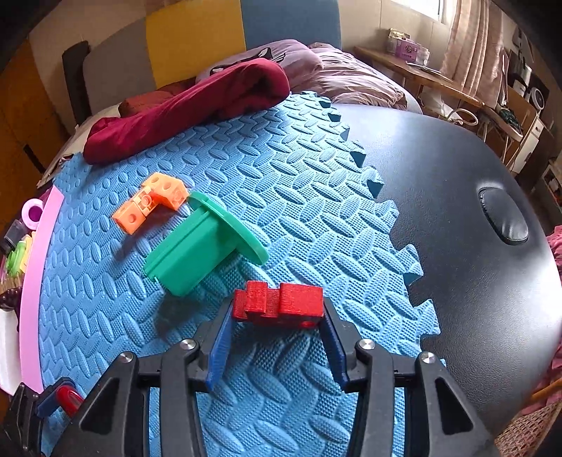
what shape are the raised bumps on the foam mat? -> They're elongated ovals, pointed a bit at the ends.
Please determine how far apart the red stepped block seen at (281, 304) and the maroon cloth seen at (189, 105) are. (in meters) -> 0.249 metres.
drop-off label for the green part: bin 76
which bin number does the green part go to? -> The green part goes to bin 76.
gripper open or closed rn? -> open, fingers apart
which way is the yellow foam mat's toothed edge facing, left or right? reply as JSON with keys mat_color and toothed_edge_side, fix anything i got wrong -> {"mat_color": "blue", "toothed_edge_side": "right"}
